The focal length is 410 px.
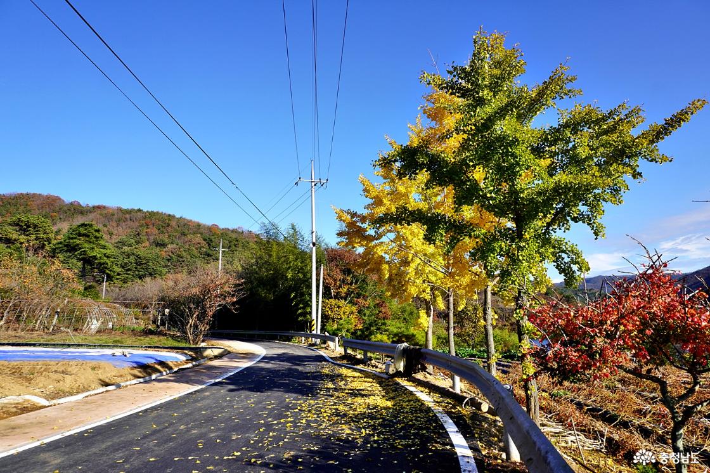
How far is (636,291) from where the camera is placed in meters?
5.25

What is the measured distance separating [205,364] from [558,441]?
1135 centimetres

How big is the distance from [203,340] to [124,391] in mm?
24224

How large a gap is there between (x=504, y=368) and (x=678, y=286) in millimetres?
17197

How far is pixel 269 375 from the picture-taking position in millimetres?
11266

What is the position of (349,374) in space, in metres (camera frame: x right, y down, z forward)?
(-0.15, 3.79, 11.13)

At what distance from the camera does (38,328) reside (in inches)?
912

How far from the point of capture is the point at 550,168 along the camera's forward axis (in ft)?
26.9

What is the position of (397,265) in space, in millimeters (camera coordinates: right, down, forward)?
(1891, 1303, 17922)

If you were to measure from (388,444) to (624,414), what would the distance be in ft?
19.5

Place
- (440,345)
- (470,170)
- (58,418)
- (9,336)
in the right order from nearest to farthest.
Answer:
(58,418)
(470,170)
(9,336)
(440,345)

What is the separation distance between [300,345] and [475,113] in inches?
844

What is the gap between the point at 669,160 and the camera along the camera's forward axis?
24.9ft

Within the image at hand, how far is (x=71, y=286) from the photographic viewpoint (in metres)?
29.1

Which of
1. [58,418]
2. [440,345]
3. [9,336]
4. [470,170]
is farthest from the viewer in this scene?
[440,345]

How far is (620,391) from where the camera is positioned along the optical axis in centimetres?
842

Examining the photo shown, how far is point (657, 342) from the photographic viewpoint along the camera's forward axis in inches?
201

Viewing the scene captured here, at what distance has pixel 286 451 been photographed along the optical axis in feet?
14.8

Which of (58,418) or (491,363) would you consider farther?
(491,363)

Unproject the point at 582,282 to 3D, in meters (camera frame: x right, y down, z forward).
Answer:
(3.76, 0.76, 6.70)

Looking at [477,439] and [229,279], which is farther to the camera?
[229,279]

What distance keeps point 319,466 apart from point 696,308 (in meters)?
4.63

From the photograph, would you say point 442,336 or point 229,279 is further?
point 442,336
